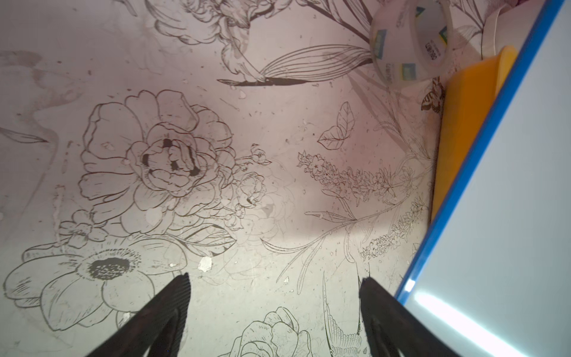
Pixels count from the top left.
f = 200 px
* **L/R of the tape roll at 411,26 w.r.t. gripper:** Right
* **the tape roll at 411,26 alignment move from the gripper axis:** 14.9 centimetres right; 12.5 centimetres up
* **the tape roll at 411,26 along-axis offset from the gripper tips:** 20.2 centimetres
